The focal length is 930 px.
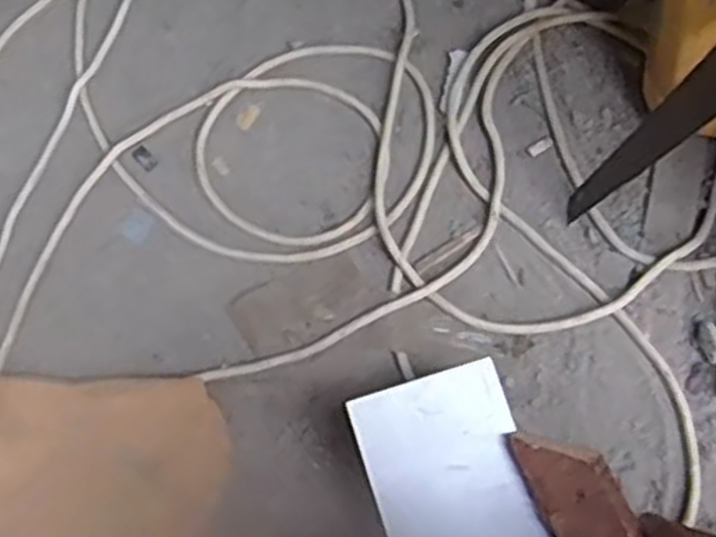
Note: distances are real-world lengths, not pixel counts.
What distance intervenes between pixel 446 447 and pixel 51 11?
593mm

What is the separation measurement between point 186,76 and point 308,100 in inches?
4.92

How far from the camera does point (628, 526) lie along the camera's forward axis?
2.239ft

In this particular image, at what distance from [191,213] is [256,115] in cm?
12.0

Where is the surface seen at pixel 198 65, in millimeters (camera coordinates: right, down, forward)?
(-159, -203, 930)

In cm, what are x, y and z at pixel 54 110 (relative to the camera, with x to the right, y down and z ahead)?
(-30.1, -15.7, 92.6)

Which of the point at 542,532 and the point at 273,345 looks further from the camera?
the point at 273,345

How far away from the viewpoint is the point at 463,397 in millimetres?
730

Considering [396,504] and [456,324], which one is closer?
[396,504]

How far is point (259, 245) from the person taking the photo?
2.855 feet

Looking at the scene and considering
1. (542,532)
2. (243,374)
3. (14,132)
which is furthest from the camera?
(14,132)

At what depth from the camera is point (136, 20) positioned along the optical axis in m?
0.947

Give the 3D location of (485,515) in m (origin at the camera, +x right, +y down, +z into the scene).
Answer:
(0.099, 0.192, 0.723)

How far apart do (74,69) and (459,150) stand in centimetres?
39.6

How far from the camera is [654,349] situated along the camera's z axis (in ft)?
2.686

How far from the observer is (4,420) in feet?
2.582

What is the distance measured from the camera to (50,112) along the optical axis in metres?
0.927

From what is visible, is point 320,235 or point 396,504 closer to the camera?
point 396,504

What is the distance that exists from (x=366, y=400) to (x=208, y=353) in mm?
180

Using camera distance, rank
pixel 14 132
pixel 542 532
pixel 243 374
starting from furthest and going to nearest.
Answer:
pixel 14 132 → pixel 243 374 → pixel 542 532

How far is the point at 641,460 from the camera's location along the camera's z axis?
31.06 inches

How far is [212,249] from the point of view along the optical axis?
0.868 meters

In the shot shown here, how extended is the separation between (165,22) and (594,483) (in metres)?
0.608
